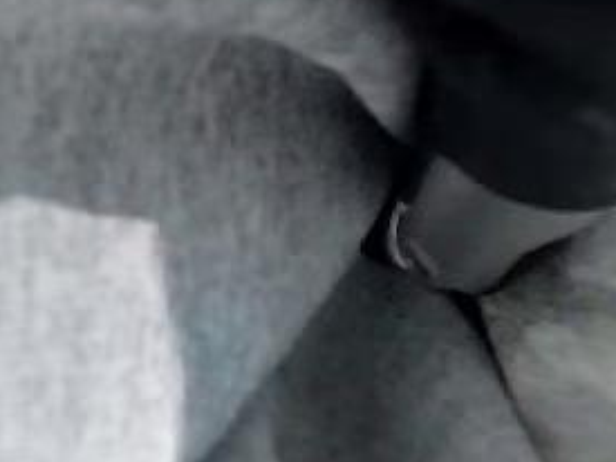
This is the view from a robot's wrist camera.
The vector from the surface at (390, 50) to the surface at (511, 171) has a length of 1.8 cm.
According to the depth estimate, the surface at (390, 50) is 7.5 cm from the camera.
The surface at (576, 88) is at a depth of 7.0 cm.
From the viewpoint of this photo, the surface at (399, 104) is 7.9 cm away.
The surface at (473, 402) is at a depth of 8.9 cm.
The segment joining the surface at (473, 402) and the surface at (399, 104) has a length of 3.8 cm.
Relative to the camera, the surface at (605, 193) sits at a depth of 7.5 cm.
